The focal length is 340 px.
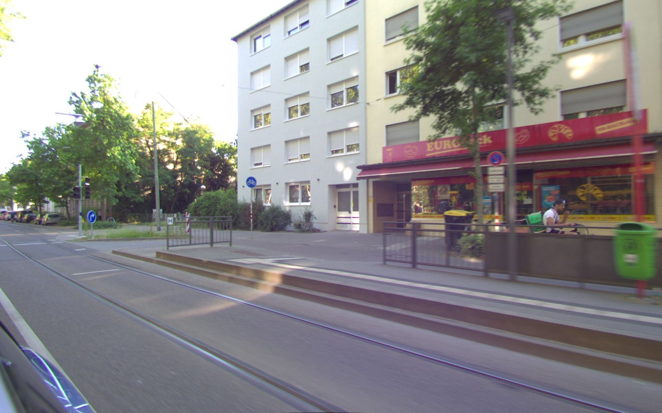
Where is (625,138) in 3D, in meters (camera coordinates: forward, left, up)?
(11.13, -9.69, 2.11)

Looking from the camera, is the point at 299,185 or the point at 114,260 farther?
the point at 299,185

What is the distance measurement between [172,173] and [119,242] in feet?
96.2

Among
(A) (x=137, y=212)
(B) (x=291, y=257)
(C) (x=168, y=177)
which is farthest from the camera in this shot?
(A) (x=137, y=212)

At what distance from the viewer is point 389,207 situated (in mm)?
20301

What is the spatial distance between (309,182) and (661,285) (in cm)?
1850

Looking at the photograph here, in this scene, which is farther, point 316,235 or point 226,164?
point 226,164

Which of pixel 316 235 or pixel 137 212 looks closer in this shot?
pixel 316 235

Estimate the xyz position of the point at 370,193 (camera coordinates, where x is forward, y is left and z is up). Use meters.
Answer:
(18.95, -2.44, 0.61)

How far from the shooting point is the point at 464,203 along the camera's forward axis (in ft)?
53.3

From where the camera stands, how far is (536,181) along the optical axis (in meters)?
13.9

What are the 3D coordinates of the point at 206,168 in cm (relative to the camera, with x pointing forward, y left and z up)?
(5031, 1752, 530)

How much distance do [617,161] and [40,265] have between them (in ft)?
61.9

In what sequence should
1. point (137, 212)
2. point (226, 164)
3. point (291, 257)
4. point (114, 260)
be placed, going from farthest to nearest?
point (226, 164) > point (137, 212) > point (114, 260) > point (291, 257)

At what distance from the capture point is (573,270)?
17.9 ft

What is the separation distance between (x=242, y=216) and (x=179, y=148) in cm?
2848

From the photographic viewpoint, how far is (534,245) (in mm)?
5779

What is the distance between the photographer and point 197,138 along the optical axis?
43487 mm

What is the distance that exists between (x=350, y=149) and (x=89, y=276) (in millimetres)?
15061

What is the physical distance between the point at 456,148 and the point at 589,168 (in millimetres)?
4759

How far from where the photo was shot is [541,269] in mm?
5707

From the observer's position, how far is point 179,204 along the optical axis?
49.4m

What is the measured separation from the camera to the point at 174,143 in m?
47.0
